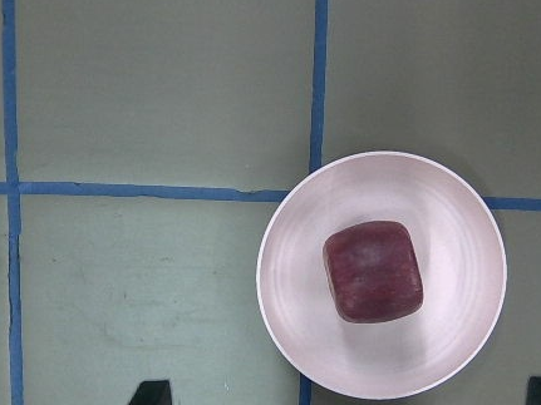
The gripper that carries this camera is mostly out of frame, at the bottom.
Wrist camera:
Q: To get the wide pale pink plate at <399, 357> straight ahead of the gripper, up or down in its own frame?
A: You'd move down.
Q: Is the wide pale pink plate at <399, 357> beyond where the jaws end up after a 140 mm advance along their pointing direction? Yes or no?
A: yes
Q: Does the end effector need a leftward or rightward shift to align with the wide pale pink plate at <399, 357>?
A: Confirmed: right.
